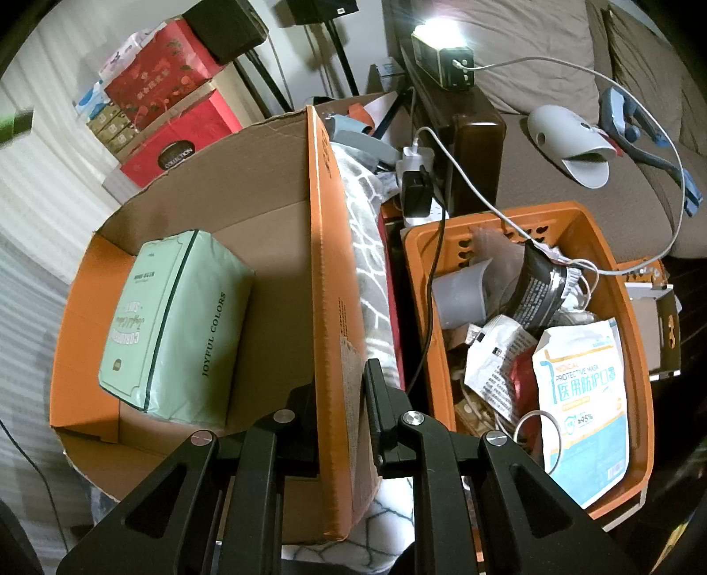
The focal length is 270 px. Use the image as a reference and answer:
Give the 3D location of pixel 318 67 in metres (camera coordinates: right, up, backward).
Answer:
(-0.108, 0.834, -0.745)

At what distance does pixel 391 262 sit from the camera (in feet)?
1.194

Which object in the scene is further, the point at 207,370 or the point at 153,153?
the point at 153,153

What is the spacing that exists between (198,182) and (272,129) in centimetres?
9.0

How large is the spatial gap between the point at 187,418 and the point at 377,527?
136 millimetres

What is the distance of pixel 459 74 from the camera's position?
28.4cm

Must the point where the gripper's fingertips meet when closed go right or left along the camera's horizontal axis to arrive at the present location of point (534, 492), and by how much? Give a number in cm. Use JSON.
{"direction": "right", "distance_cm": 4.8}

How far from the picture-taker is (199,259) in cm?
16.1

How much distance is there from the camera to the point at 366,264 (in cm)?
21.7

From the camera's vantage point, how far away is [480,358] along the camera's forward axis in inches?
8.38

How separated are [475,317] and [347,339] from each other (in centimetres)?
17.8

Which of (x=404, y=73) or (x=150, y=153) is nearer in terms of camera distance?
(x=150, y=153)

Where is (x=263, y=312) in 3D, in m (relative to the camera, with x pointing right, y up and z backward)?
(-0.066, -0.015, -0.207)

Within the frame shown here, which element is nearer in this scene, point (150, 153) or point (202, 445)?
point (202, 445)

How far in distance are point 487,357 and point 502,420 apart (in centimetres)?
6.0

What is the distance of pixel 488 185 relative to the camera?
346 millimetres

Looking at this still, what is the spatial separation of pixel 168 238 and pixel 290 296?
10.6 cm

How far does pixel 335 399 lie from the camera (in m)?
0.080

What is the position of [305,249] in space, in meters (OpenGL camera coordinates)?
(-0.035, 0.037, -0.222)

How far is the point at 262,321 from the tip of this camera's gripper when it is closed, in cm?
10.1

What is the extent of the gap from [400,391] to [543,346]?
0.156 meters

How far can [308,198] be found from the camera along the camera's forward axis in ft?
0.810

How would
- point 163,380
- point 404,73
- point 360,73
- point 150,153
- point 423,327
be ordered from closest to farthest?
point 163,380 < point 423,327 < point 150,153 < point 404,73 < point 360,73

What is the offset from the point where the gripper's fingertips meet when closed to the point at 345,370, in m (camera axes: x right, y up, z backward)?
(-0.002, 0.008, 0.030)

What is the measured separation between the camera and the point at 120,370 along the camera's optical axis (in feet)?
0.409

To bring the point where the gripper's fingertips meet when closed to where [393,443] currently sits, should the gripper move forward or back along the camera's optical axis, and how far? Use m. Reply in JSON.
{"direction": "back", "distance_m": 0.056}

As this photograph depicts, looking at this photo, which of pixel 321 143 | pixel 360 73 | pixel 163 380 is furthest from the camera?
pixel 360 73
